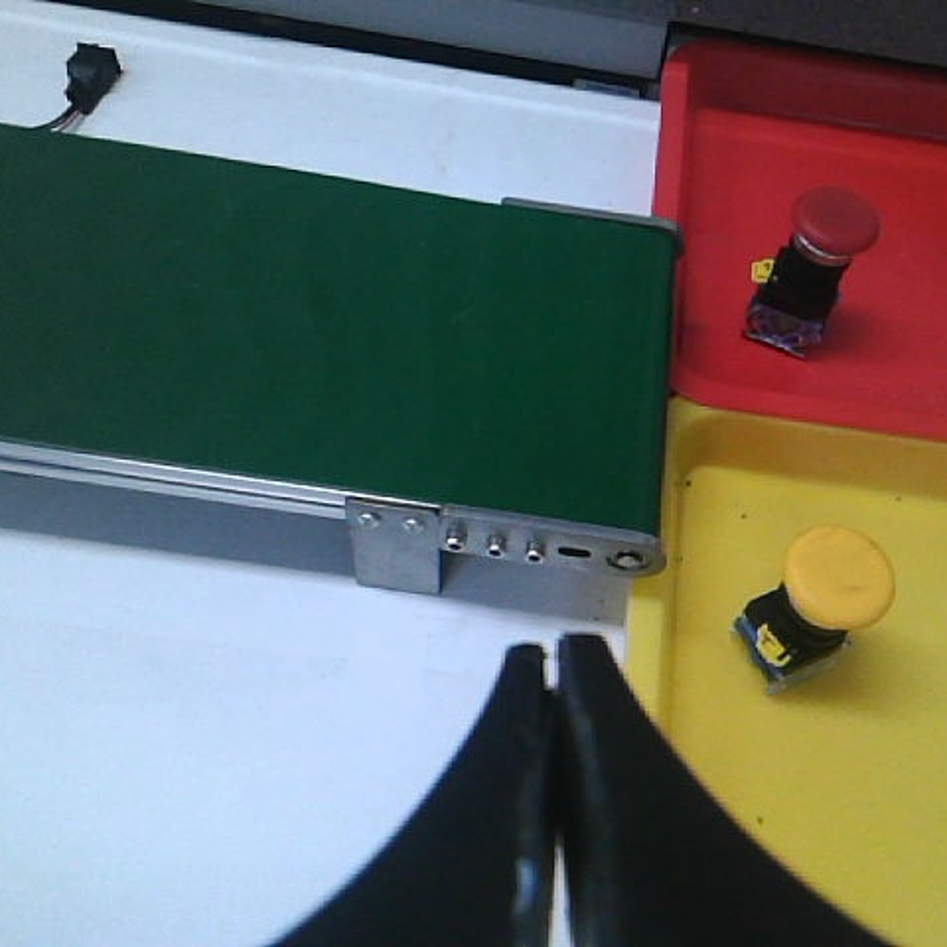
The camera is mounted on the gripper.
Q1. How far would my fingertips travel in a straight line to get to the yellow button located at (837,577)? No need to be exact.
A1. 9 inches.

Q2. am I lined up on the red button located at (837,221) to within 2 inches
A2. No

